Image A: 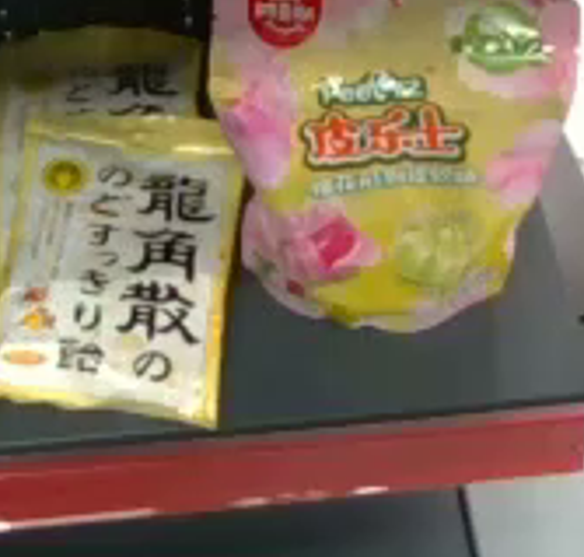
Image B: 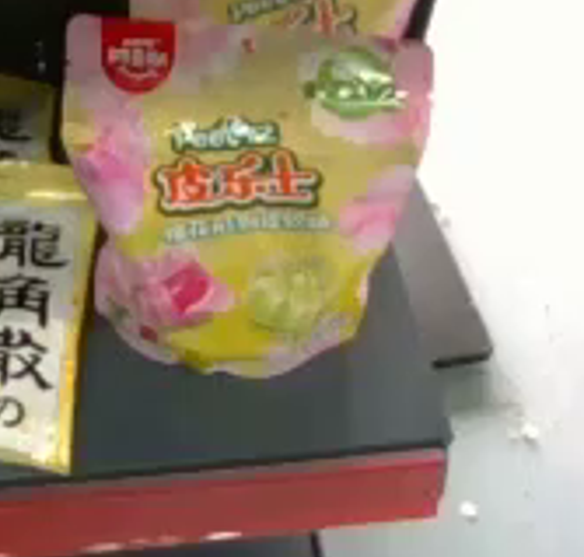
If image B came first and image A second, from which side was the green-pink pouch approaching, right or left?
Left
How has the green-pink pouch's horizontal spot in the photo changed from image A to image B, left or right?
Left
